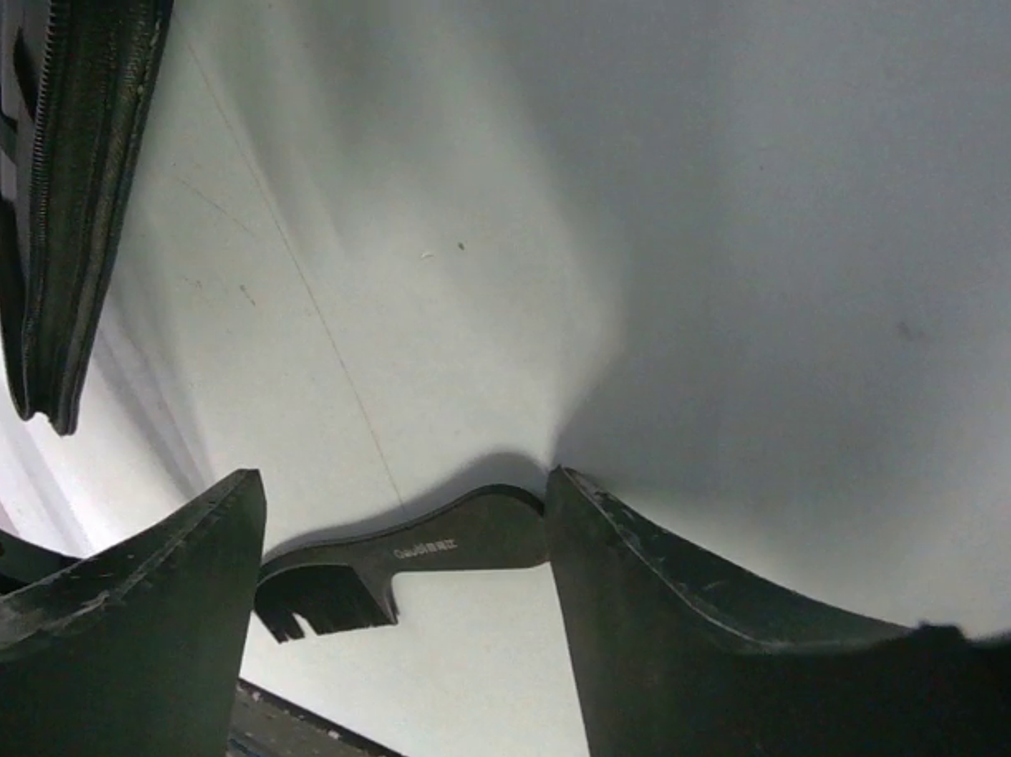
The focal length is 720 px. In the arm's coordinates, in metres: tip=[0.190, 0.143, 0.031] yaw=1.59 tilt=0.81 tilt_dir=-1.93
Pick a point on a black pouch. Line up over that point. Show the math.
Black pouch: pixel (17, 78)
Where the gripper would land: (472, 436)
Offset right in the picture ~ -0.176 m
Offset up in the picture ~ 0.056 m
Picture right, in the arm's axes = (cos(yaw), sin(yaw)) = (cos(1.59), sin(1.59)) = (-0.019, 1.000)
Picture up, in the arm's axes = (-sin(yaw), cos(yaw)) = (-1.000, -0.019)
Move = offset right * picture right + offset up * picture up = -0.176 * (-0.019, 1.000) + 0.056 * (-1.000, -0.019) = (-0.053, -0.177) m
Goal = tip + move = (0.190, 0.143) + (-0.053, -0.177) = (0.137, -0.034) m
Length of the move = sqrt((-0.053)**2 + (-0.177)**2) = 0.185 m
Lined up to begin with (within 0.02 m)? 0.185 >= 0.02, so no
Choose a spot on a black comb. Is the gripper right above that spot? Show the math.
Black comb: pixel (325, 583)
Where the gripper would land: (472, 436)
Offset right in the picture ~ -0.058 m
Offset up in the picture ~ -0.094 m
Picture right, in the arm's axes = (cos(yaw), sin(yaw)) = (cos(1.59), sin(1.59)) = (-0.019, 1.000)
Picture up, in the arm's axes = (-sin(yaw), cos(yaw)) = (-1.000, -0.019)
Move = offset right * picture right + offset up * picture up = -0.058 * (-0.019, 1.000) + (-0.094) * (-1.000, -0.019) = (0.095, -0.056) m
Goal = tip + move = (0.190, 0.143) + (0.095, -0.056) = (0.285, 0.087) m
Length of the move = sqrt(0.095**2 + (-0.056)**2) = 0.110 m
Lined up (within 0.02 m)? 0.110 >= 0.02, so no
